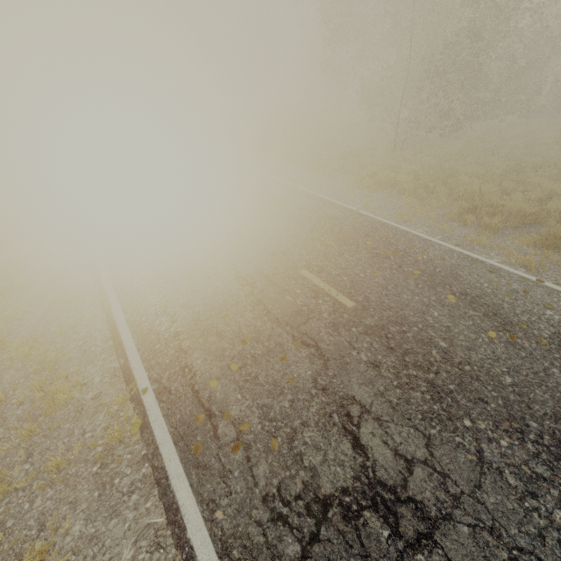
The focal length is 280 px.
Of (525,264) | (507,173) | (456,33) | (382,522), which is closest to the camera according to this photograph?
(382,522)

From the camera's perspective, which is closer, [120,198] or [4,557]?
[4,557]

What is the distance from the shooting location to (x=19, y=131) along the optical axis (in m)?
25.5

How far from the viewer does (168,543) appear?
2893mm

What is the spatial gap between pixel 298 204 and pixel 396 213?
124 inches

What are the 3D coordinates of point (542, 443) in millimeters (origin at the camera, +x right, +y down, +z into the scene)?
(3026, 1881, 3244)

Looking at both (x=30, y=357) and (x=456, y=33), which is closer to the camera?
(x=30, y=357)

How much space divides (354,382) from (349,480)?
3.99 feet

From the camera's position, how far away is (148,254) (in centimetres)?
727

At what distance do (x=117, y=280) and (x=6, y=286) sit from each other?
257 centimetres

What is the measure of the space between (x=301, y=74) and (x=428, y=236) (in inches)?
1337

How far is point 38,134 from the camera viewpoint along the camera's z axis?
25000 mm

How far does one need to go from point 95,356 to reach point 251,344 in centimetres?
280

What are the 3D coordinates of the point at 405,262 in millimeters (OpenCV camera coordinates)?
(2837, -408, 6371)

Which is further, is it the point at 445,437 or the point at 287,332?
the point at 287,332

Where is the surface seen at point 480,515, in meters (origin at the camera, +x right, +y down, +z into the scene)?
(1.98, 2.33, 2.77)

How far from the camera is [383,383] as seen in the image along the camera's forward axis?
13.0 ft

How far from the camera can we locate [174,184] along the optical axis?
11.6 meters

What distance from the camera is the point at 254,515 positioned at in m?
2.92

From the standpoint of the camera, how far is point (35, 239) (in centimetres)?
881

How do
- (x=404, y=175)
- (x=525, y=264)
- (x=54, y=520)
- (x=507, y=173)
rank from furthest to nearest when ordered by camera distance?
(x=507, y=173) → (x=404, y=175) → (x=525, y=264) → (x=54, y=520)

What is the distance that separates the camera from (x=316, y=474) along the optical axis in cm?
316
